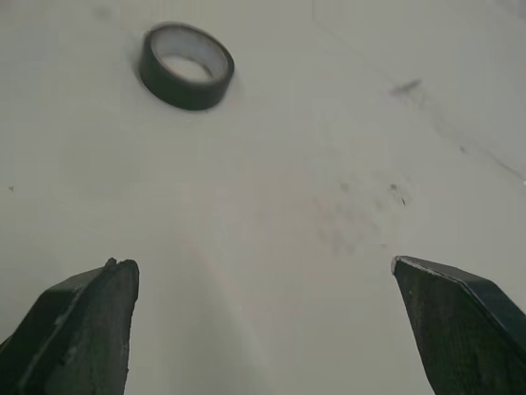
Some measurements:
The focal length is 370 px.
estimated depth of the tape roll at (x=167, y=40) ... 20 cm
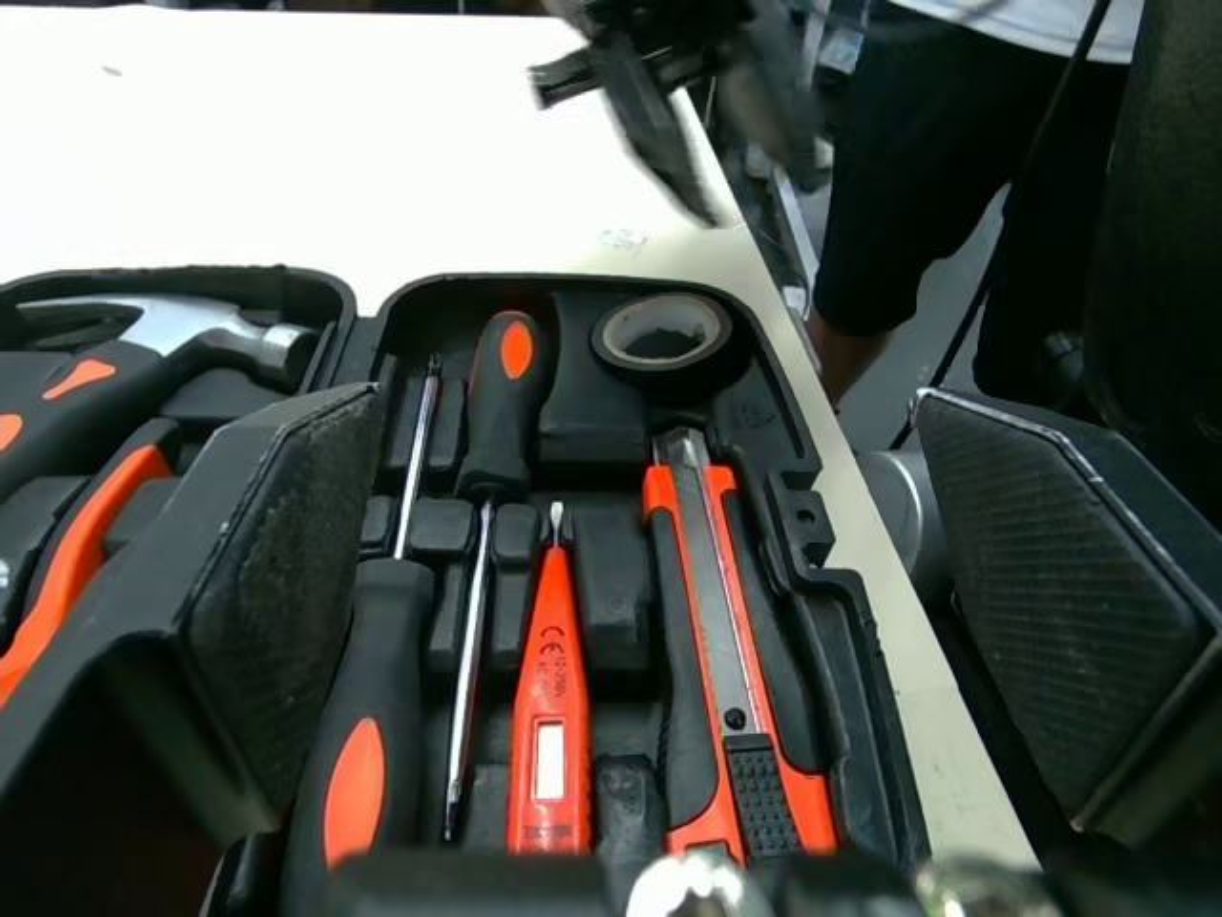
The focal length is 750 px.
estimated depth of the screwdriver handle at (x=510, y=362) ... 26 cm
